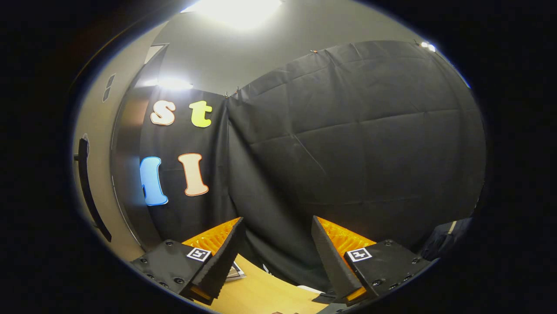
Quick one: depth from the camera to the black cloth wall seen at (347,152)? 51 cm
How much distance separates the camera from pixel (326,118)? 57 cm
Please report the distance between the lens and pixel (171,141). 69 cm
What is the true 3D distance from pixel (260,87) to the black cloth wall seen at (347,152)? 78 cm
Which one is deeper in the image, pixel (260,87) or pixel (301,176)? pixel (260,87)
